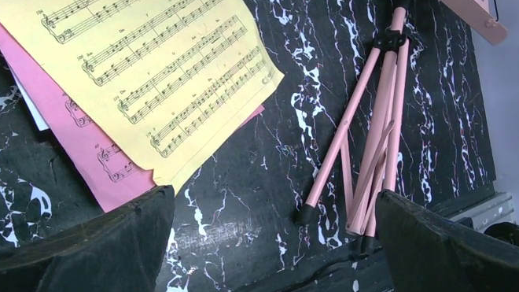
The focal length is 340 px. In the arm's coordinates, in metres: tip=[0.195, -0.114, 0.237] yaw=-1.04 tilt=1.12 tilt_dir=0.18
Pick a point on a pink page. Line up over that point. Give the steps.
Pink page: at (119, 182)
Spot straight below the gripper: (142, 195)
Offset right in the picture ≈ -0.028 m
Offset up in the picture ≈ 0.010 m
Picture right, in the arm's axes = (cos(yaw), sin(yaw)) = (cos(-1.04), sin(-1.04)) = (0.506, -0.862)
Picture up, in the arm's axes = (-sin(yaw), cos(yaw)) = (0.862, 0.506)
Move = offset right · picture right + offset up · picture up = -0.028 · (0.506, -0.862) + 0.010 · (0.862, 0.506) = (-0.006, 0.029) m
Target = tip + move = (0.195, -0.114) + (-0.006, 0.029) = (0.189, -0.085) m
Length of the move = √((-0.006)² + 0.029²) = 0.030 m
Lined up already (within 0.02 m)? 0.030 ≥ 0.02, so no
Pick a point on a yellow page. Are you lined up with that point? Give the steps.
Yellow page: at (135, 28)
Spot straight below the gripper: (142, 195)
Offset right in the picture ≈ -0.024 m
Offset up in the picture ≈ 0.149 m
Picture right, in the arm's axes = (cos(yaw), sin(yaw)) = (cos(-1.04), sin(-1.04)) = (0.506, -0.862)
Picture up, in the arm's axes = (-sin(yaw), cos(yaw)) = (0.862, 0.506)
Move = offset right · picture right + offset up · picture up = -0.024 · (0.506, -0.862) + 0.149 · (0.862, 0.506) = (0.116, 0.096) m
Target = tip + move = (0.195, -0.114) + (0.116, 0.096) = (0.311, -0.018) m
Length of the move = √(0.116² + 0.096²) = 0.151 m
Lined up (within 0.02 m)? 0.151 ≥ 0.02, so no
